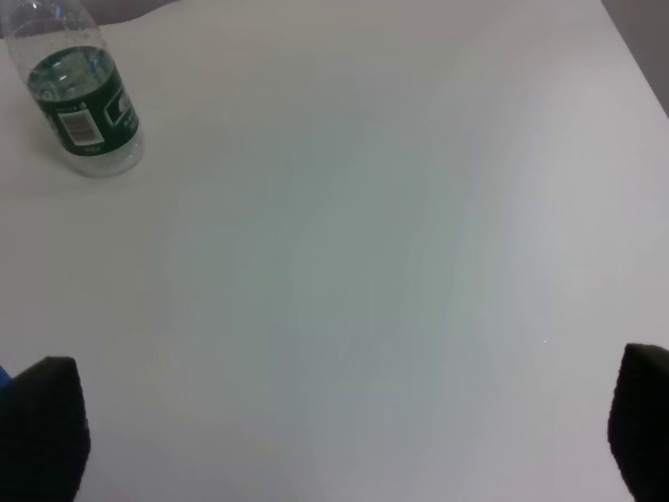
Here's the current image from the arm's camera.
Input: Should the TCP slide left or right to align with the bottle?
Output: left
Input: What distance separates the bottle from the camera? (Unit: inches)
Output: 16.0
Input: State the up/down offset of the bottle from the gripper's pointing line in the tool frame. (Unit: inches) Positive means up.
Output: 0.3
